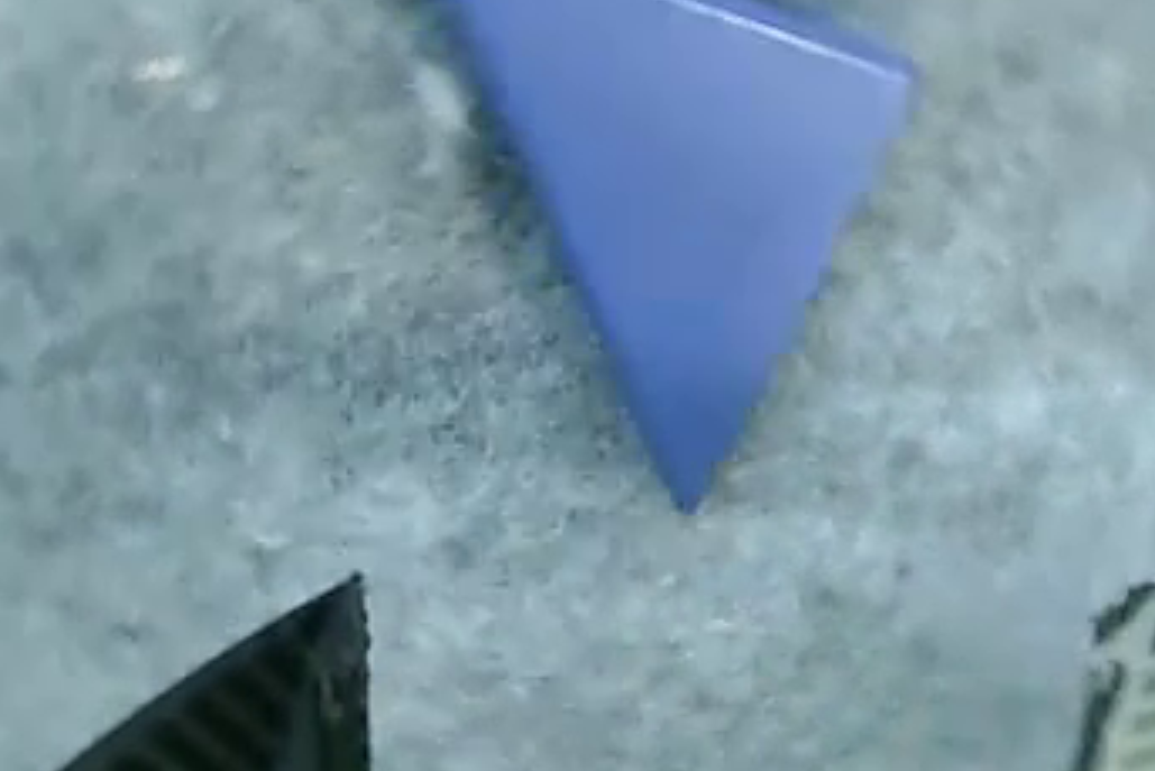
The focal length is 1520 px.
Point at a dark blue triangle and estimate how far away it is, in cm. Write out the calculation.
Position in the image: (675, 207)
Edges: (541, 202), (871, 41)
Apparent span = √((871 − 541)² + (202 − 41)²) = 367 px
Real span ≈ 3.1 cm
Distance = focal length × real span / apparent span = 1520 × 3.1 / 367 = 12.8 cm
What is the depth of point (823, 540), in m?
0.152
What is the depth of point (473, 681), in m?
0.161
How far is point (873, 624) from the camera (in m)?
0.155
